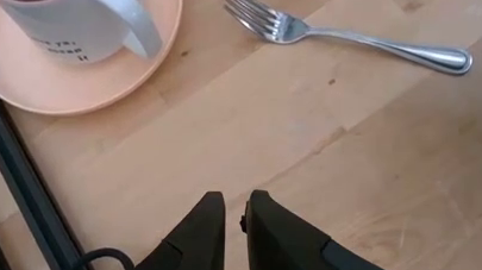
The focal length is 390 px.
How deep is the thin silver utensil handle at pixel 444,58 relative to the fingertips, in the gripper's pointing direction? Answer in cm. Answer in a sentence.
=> Moving straight along its axis, the tool tip reaches the level of the thin silver utensil handle at pixel 444,58 after 19.5 cm.
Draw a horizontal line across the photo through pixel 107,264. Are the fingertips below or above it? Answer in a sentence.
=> In the photo, the fingertips are above pixel 107,264.
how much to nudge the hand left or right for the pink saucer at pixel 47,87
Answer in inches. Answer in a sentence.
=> The left-right offset of the pink saucer at pixel 47,87 with respect to the end effector is 5.2 in left.
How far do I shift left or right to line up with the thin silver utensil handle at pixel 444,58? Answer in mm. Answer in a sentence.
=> The side offset from the fingertips to the thin silver utensil handle at pixel 444,58 works out to 176 mm right.
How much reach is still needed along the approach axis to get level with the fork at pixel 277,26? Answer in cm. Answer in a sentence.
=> The along-axis distance from the fingertips to the fork at pixel 277,26 works out to 22.5 cm.
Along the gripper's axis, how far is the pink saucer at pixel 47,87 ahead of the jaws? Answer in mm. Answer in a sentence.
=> The pink saucer at pixel 47,87 lies ahead of the gripper tips, along the gripper axis, by 215 mm.
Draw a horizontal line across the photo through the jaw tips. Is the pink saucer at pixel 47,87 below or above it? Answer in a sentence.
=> The pink saucer at pixel 47,87 appears above the jaw tips in the photo.
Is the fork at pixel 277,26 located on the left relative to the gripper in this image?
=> no
